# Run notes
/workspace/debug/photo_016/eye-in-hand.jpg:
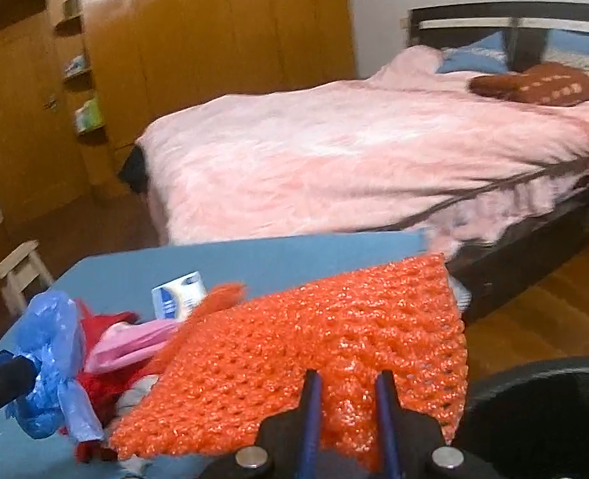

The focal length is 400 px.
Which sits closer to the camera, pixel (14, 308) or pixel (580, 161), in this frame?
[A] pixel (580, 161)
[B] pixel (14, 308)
A

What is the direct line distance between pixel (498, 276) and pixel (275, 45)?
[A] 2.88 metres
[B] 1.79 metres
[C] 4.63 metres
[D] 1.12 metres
A

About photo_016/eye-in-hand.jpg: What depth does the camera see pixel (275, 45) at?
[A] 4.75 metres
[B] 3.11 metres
B

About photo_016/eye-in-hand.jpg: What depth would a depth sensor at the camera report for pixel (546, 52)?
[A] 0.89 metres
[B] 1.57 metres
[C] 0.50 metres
B

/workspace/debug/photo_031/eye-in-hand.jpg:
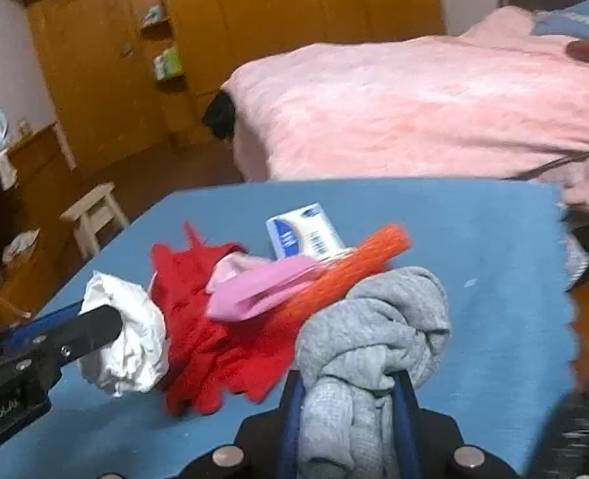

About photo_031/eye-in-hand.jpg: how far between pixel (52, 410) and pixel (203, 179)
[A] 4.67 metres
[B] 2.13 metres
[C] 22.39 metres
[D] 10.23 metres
B

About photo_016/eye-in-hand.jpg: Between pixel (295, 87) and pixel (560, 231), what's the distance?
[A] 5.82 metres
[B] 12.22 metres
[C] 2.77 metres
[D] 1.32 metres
C

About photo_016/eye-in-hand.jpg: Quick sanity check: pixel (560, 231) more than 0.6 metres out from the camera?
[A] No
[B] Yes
B

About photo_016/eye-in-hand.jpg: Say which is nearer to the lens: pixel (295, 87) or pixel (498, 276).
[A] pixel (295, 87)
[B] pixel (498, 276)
B

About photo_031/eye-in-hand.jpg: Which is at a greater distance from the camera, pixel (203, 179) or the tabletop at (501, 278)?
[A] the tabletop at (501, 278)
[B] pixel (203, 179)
B

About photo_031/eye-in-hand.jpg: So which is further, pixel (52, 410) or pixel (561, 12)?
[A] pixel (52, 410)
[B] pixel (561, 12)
B

